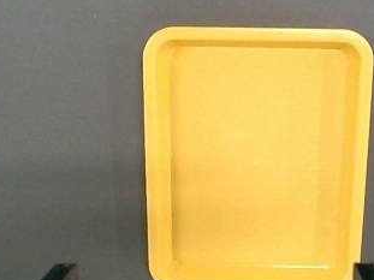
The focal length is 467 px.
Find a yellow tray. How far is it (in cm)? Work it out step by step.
Location: (259, 37)
Endpoints: (146, 159), (367, 163)
Size in the image = √((367 - 146)² + (163 - 159)²) = 221 px
True size ≈ 26.4 cm
Distance = focal length · true size / size in the image = 467 · 26.4 / 221 = 55.8 cm
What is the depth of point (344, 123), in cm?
56.8
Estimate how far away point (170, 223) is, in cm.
59.6
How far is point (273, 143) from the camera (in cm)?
57.6
